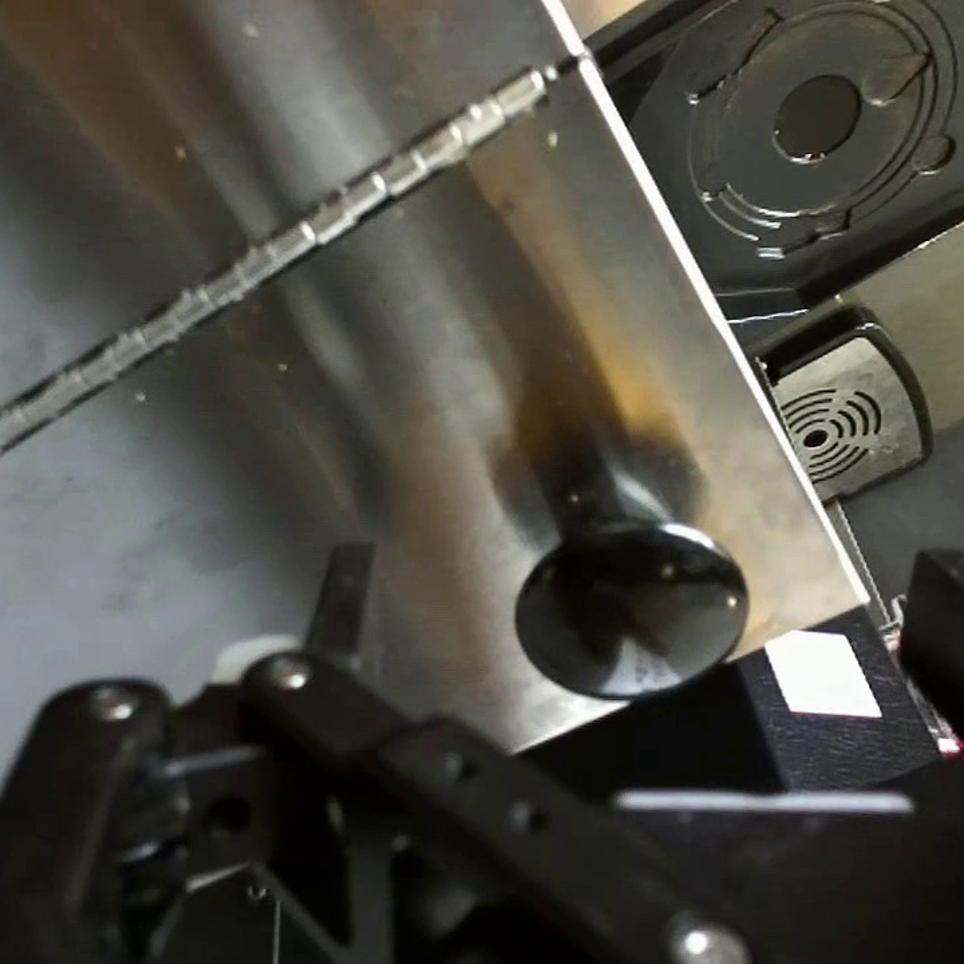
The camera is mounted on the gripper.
With the gripper opened to 2.4 cm, will the round dark knob fit between the fingers?
Nope.
depth of the round dark knob
[centimetres] Digits only.
15.9
